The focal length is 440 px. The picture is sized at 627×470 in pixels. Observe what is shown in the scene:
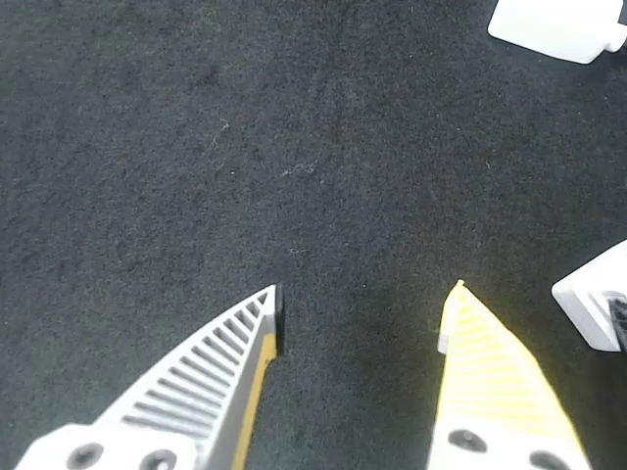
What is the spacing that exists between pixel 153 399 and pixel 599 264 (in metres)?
0.166

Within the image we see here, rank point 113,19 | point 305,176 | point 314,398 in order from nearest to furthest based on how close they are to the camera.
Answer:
point 314,398
point 305,176
point 113,19

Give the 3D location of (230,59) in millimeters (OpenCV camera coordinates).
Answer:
(-34, -80, 210)

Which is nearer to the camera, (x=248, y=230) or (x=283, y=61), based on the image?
(x=248, y=230)

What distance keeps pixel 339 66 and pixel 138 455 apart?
181 mm

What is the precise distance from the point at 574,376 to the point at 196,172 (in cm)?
17.2

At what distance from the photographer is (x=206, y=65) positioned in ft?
0.689

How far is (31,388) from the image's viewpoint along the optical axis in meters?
0.175

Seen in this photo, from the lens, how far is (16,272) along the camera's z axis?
0.617 ft

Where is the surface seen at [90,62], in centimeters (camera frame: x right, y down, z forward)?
(-10.1, -8.0, 21.3)

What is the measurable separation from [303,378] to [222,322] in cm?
7.6

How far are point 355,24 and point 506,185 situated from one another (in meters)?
0.102

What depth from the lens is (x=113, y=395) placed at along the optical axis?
0.569ft

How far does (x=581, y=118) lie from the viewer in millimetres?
195

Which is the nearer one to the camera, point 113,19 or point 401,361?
point 401,361

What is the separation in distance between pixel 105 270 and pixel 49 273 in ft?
0.078

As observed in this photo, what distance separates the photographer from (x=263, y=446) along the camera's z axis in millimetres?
166

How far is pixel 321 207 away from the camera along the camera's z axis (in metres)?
0.189

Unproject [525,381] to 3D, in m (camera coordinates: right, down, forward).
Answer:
(0.044, 0.030, 0.088)

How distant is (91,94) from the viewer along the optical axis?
20.8cm

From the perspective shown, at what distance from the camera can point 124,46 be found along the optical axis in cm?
21.4

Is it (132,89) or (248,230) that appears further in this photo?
(132,89)

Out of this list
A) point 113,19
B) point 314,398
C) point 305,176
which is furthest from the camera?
point 113,19
